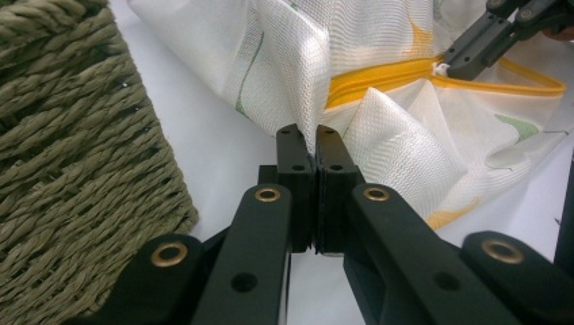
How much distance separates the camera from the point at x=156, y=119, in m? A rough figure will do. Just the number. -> 0.10
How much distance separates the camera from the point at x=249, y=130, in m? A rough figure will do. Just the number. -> 0.21
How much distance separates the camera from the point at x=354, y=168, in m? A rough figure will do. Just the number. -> 0.08
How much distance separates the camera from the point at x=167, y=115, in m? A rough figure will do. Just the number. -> 0.22
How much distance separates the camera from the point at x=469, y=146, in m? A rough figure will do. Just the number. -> 0.19
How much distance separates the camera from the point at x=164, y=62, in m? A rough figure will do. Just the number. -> 0.26
